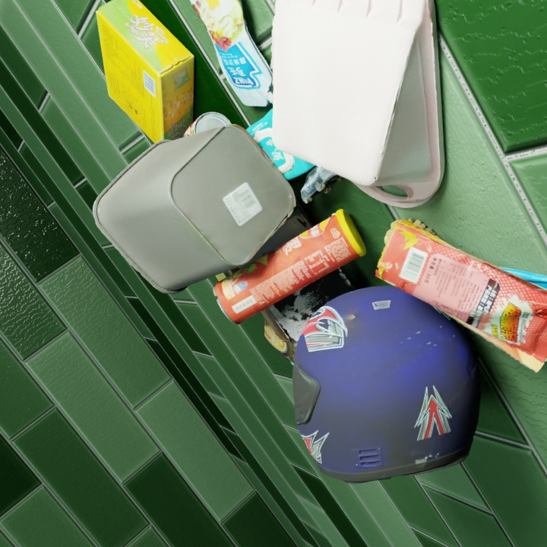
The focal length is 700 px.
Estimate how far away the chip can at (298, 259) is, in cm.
98.2
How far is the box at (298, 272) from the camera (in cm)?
111.3
